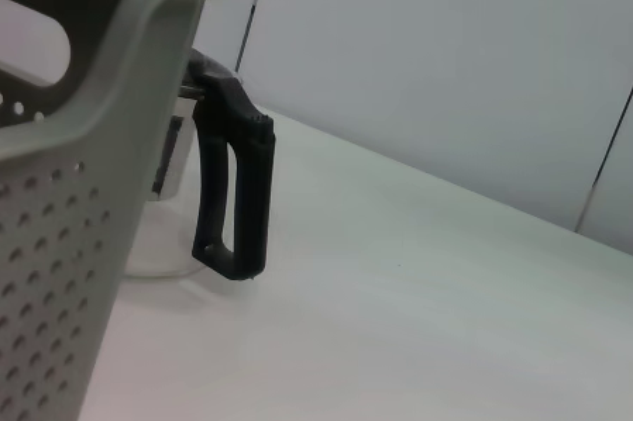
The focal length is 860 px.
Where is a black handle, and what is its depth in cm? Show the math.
Pixel: (227, 118)
Edges: (231, 74), (236, 279)
Apparent size = √((236 − 231)² + (279 − 74)²) = 205 px
Real size ≈ 11.0 cm
Depth = focal length × real size ÷ apparent size = 860 × 11.0 ÷ 205 = 46.1 cm
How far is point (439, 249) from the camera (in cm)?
66.3
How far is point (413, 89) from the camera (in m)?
0.856
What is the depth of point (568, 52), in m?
0.817
